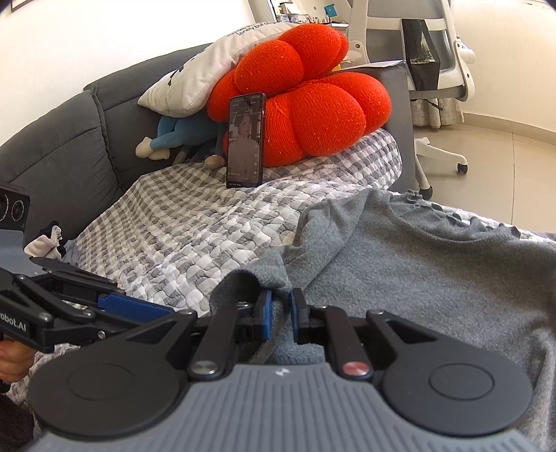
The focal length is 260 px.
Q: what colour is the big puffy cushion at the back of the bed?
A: it's a bright red-orange.
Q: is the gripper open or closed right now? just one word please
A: closed
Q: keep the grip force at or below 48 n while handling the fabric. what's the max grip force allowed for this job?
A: the grip force can go up to 48 n.
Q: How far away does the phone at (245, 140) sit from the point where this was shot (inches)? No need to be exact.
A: 16 inches
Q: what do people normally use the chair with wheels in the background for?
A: it's for sitting on, usually at a desk.
